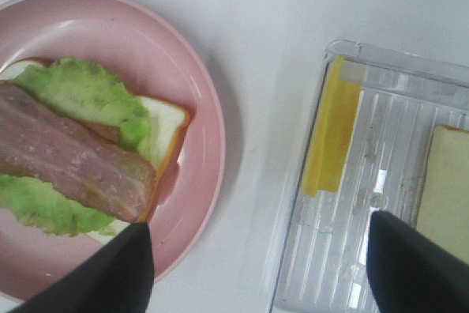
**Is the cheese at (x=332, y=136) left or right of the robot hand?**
right

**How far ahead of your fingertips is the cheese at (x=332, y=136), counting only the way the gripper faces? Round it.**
6 inches

